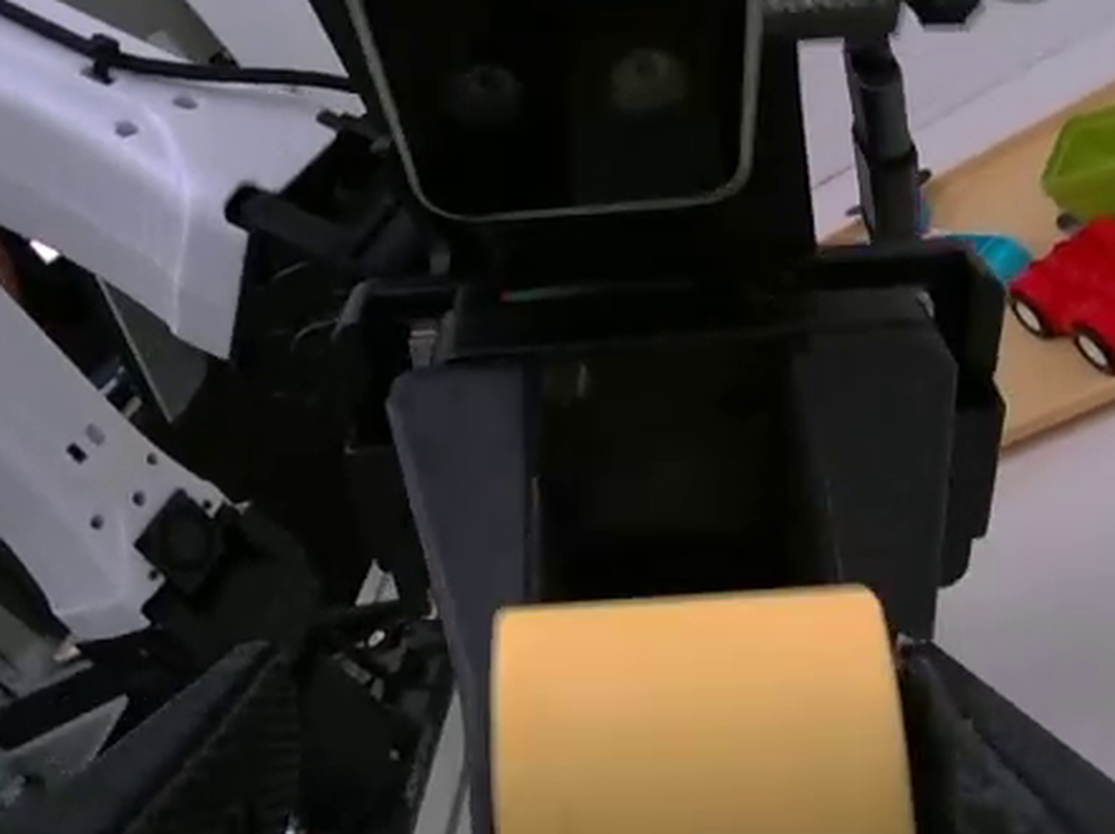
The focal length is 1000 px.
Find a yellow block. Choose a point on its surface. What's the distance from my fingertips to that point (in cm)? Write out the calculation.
Where the fingertips would meet: at (581, 691), depth ≈ 9.5 cm
Yellow block: at (704, 756), depth ≈ 7.7 cm
Forward = object depth - fingertip depth = 7.7 - 9.5 = -1.8 cm
Right of the fingertips ≈ 0.9 cm
Down from the fingertips ≈ -0.1 cm
Distance = sqrt(forward^2 + right^2 + down^2) = sqrt((-1.8)^2 + 0.9^2 + (-0.1)^2) = 2.0 cm
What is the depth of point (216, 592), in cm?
40.3
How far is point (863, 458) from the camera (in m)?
0.123
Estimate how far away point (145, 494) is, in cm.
39.1
